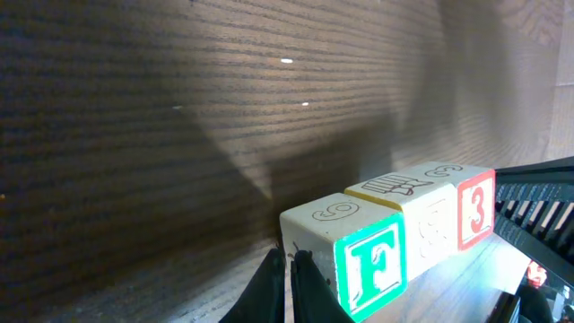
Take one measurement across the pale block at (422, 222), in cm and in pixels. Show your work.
Physical span ≈ 3.9 cm
Endpoints: (388, 174), (447, 256)
Apparent span = √((447 - 388)² + (256 - 174)²) = 101 px
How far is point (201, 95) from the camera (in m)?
0.085
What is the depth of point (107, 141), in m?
0.070
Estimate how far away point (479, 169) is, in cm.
12.8
